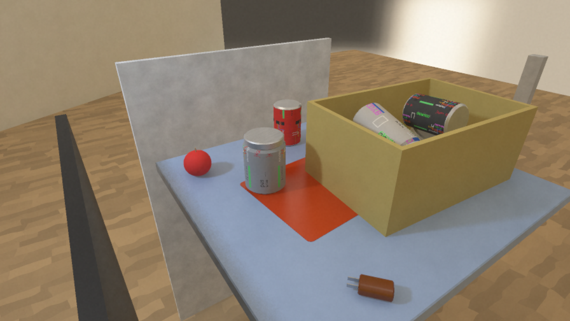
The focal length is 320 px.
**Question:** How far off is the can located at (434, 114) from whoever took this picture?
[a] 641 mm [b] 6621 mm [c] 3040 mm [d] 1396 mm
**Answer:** a

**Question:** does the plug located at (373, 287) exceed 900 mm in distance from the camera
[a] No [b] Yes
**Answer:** a

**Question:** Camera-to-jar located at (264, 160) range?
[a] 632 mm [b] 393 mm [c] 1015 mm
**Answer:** a

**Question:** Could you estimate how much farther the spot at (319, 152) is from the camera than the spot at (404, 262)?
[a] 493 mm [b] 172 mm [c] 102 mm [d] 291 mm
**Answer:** b

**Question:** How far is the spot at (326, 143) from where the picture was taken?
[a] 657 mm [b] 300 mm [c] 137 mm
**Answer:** a

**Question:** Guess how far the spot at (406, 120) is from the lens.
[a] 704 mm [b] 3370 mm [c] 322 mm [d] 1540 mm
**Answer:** a

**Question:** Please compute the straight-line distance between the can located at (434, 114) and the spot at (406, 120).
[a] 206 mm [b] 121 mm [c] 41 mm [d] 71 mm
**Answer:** d

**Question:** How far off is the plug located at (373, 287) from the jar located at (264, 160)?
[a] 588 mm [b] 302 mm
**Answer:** b

